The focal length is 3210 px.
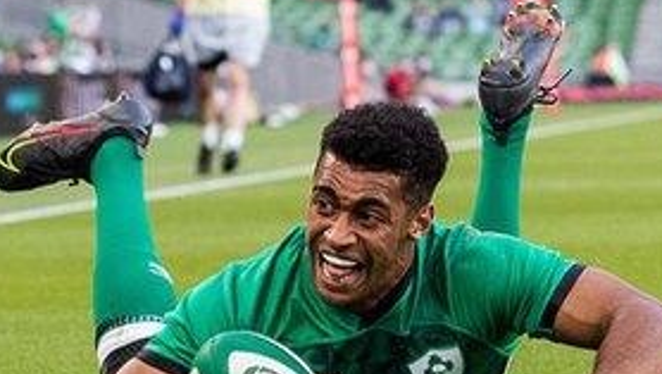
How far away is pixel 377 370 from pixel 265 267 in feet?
1.11

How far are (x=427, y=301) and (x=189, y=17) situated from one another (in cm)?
1772

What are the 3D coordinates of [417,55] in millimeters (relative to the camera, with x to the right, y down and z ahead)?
(1447, -2180, 53358)

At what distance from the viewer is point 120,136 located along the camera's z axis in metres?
8.31

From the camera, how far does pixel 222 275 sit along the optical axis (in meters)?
7.07

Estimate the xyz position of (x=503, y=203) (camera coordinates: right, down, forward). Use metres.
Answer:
(0.42, 0.04, 7.85)

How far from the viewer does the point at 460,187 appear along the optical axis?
21.2m

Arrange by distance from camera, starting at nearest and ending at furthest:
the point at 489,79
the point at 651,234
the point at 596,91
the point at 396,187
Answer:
the point at 396,187, the point at 489,79, the point at 651,234, the point at 596,91

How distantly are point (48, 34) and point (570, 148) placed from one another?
16969 millimetres

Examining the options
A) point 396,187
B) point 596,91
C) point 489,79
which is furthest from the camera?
point 596,91

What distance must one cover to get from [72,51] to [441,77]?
12040mm

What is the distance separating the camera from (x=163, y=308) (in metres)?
7.94

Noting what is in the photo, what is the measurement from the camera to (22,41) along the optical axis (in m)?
44.9

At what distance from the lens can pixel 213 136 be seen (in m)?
24.1

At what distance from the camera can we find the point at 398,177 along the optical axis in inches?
262

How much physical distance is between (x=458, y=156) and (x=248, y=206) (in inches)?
296

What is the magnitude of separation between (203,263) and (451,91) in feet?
122

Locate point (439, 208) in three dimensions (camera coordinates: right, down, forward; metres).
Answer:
(0.64, 0.13, 18.81)

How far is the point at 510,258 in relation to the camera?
22.5 feet

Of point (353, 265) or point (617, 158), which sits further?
point (617, 158)

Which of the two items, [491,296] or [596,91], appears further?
[596,91]

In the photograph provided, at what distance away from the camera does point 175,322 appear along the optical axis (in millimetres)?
7067

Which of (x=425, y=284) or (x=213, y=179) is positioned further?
(x=213, y=179)
